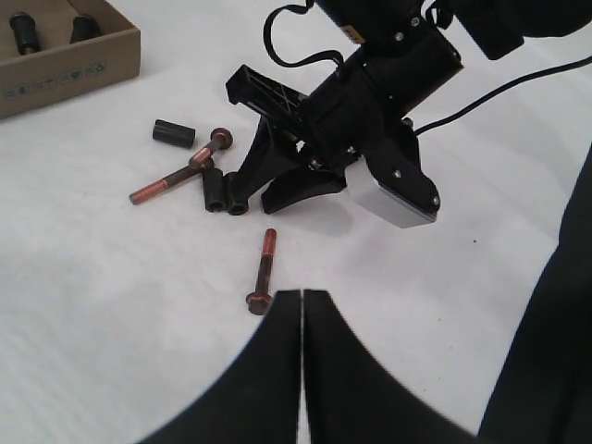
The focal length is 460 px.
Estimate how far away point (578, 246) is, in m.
0.498
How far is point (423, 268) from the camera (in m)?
0.422
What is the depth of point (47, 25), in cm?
45.2
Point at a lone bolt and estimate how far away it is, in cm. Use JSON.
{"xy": [264, 270], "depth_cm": 36.2}
